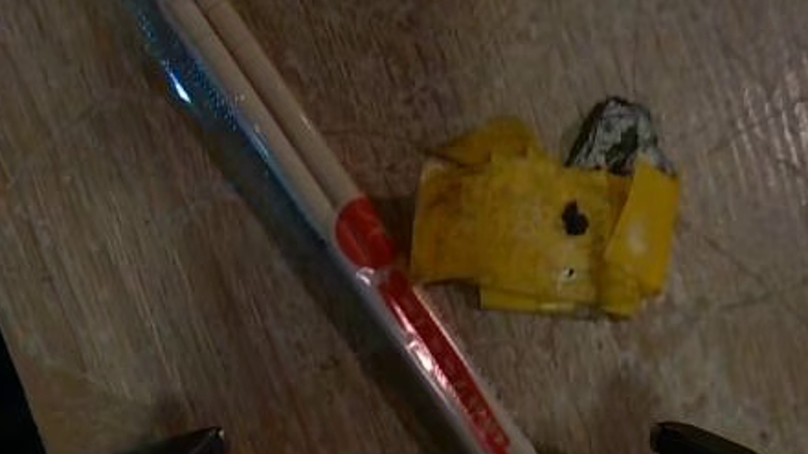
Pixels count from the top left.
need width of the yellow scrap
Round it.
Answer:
About 2cm.
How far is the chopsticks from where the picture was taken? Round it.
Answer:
About 11cm.
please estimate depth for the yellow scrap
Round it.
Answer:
About 11cm.
